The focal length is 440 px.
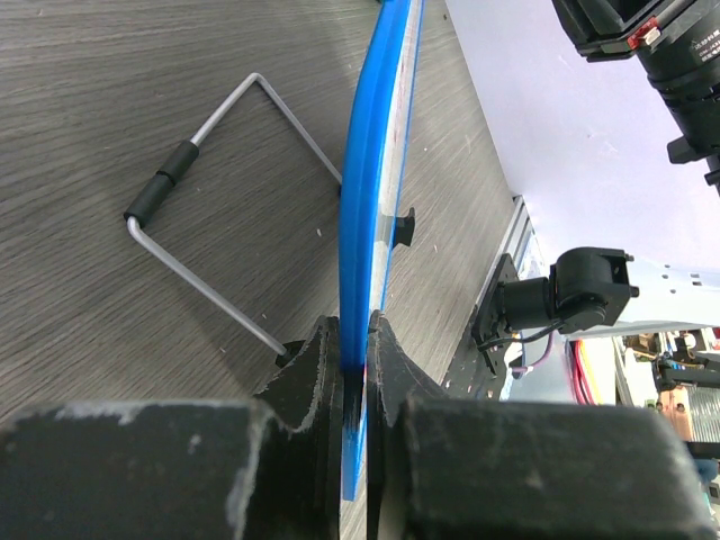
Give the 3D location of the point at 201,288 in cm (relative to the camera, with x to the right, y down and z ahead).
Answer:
(-7.9, 0.8, 22.0)

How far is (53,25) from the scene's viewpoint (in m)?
0.187

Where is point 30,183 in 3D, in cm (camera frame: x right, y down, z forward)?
(-12.7, -3.4, 16.8)

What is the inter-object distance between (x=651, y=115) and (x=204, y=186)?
27.35 inches

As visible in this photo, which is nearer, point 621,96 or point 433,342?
point 433,342

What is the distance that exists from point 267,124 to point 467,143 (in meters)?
0.400

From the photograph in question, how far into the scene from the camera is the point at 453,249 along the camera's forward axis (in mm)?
503

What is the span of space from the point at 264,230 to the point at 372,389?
196 mm

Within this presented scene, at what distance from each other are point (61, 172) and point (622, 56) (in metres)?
0.327

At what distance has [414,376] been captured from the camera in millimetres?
92

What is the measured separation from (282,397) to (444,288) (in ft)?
1.298

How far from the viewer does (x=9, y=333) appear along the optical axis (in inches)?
6.06

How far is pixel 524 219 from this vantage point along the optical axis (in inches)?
30.97

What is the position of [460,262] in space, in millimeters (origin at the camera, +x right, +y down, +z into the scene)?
(115, -11, 512)

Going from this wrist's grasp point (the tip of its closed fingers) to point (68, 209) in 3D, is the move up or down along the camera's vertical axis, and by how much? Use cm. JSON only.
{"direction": "up", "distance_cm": 4.4}

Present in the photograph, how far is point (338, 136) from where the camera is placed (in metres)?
0.350

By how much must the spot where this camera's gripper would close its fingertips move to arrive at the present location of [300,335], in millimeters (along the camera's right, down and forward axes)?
(-34, 21, 123)

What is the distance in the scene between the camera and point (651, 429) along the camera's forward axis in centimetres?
3.3

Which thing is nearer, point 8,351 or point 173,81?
point 8,351

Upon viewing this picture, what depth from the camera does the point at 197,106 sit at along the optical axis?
241 mm

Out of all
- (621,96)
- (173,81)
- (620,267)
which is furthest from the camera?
(621,96)

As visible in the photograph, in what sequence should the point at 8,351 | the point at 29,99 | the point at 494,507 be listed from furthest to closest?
1. the point at 29,99
2. the point at 8,351
3. the point at 494,507

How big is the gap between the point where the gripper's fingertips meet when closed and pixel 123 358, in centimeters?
10.4

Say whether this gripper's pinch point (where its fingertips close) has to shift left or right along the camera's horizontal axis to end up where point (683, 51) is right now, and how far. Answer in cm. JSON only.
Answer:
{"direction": "right", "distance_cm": 21.5}

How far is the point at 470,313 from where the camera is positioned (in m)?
0.507

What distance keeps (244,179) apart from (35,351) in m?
0.140

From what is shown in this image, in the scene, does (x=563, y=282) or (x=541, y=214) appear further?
(x=541, y=214)
